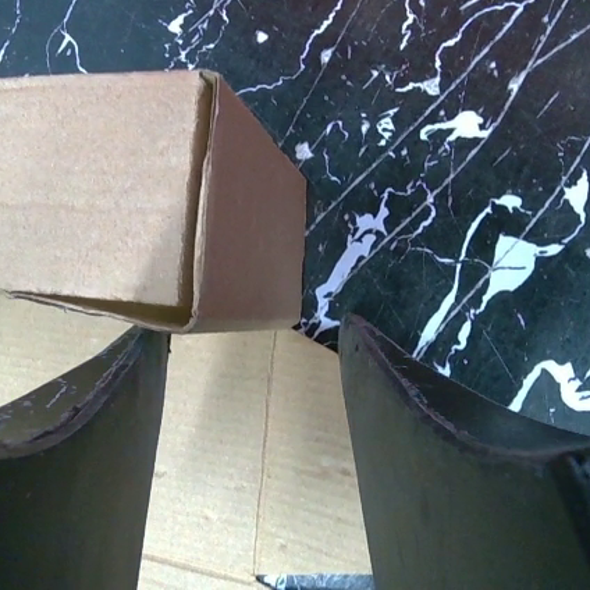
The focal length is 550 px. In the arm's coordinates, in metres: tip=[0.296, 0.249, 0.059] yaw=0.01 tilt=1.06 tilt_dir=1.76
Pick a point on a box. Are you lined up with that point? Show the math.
Box: at (131, 196)
Going straight down, the gripper lands at: (255, 332)
Offset right in the image ≈ -0.011 m
Offset up in the image ≈ 0.026 m
Image right, in the arm's axes = (cos(yaw), sin(yaw)) = (cos(0.01), sin(0.01)) = (1.000, 0.010)
Image up, in the arm's axes = (-sin(yaw), cos(yaw)) = (-0.010, 1.000)
Move = offset right × image right + offset up × image up = -0.011 × (1.000, 0.010) + 0.026 × (-0.010, 1.000) = (-0.011, 0.026) m
Goal = tip + move = (0.296, 0.249) + (-0.011, 0.026) = (0.285, 0.275) m
Length of the move = √((-0.011)² + 0.026²) = 0.028 m
Lined up (within 0.02 m)? 0.028 ≥ 0.02, so no
